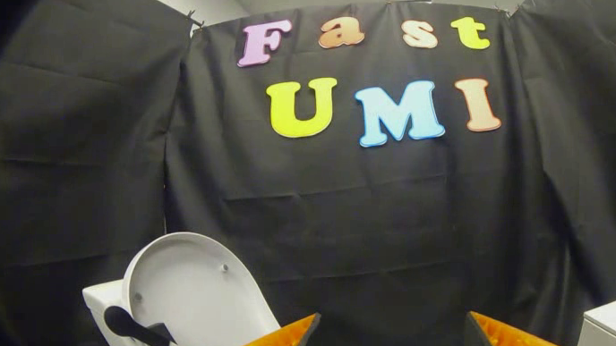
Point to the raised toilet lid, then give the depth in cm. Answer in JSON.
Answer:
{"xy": [192, 291], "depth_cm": 48.2}

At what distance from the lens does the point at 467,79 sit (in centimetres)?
130.3

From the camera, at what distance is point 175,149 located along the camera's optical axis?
1.43 m

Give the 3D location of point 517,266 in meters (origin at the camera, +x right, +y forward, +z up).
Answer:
(0.906, 0.999, -0.485)

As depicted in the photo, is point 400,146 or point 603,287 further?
point 400,146

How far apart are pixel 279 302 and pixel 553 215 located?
126.7cm

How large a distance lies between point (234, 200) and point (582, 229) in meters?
1.46

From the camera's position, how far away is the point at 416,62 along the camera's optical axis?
1.41 meters

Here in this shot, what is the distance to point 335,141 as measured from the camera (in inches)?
54.00

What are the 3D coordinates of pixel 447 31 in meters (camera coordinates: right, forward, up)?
(0.748, 1.438, 1.010)

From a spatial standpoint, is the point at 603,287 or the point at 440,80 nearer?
the point at 603,287

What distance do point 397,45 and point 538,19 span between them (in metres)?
0.81

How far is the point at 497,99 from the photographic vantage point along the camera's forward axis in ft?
4.01

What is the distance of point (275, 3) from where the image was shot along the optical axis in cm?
225.3

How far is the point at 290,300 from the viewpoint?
1.16 m

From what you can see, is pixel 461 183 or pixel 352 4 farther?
pixel 352 4

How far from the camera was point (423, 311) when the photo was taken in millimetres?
1031

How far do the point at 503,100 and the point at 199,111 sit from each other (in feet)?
5.20
